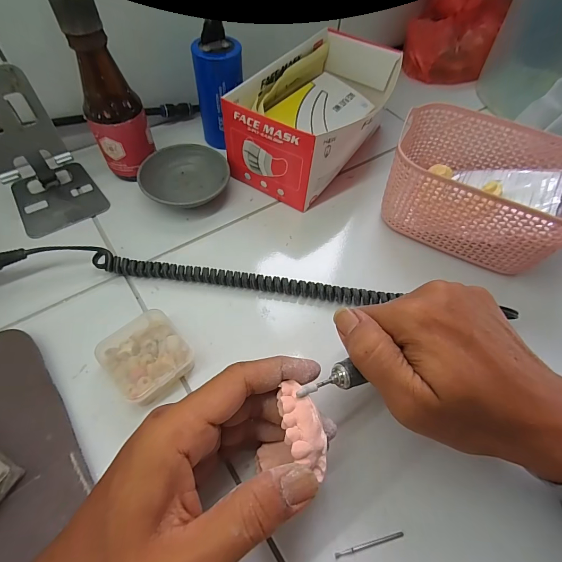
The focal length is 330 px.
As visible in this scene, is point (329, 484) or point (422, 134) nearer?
point (329, 484)

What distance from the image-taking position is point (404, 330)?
0.614 feet

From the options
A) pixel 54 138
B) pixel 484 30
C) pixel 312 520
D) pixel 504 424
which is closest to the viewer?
pixel 504 424

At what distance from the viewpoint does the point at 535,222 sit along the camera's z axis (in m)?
0.259

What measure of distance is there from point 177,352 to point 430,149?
333 mm

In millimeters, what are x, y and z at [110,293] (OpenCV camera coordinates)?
(-148, 11, 288)

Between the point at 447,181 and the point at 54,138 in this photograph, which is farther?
the point at 54,138

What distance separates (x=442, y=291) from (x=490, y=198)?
0.115 metres

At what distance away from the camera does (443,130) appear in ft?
1.137

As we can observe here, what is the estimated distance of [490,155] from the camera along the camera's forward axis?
0.344m

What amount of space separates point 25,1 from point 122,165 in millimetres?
155

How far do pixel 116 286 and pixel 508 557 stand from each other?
0.344 m

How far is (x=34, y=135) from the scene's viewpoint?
29.4 centimetres

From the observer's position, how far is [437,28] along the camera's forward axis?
478 mm

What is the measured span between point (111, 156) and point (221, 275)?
17.2 cm

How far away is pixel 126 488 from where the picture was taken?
0.478 feet

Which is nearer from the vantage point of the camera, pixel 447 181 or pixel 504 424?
pixel 504 424

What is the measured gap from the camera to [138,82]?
0.420m

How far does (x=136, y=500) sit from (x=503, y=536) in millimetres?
227

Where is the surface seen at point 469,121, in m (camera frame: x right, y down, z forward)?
(0.188, -0.158, 0.331)

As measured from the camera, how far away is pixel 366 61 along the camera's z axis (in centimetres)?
39.8

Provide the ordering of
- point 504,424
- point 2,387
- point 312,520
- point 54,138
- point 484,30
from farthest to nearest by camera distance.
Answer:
point 484,30, point 54,138, point 2,387, point 312,520, point 504,424

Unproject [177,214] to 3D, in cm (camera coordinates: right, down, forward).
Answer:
(-10.6, -6.8, 34.1)
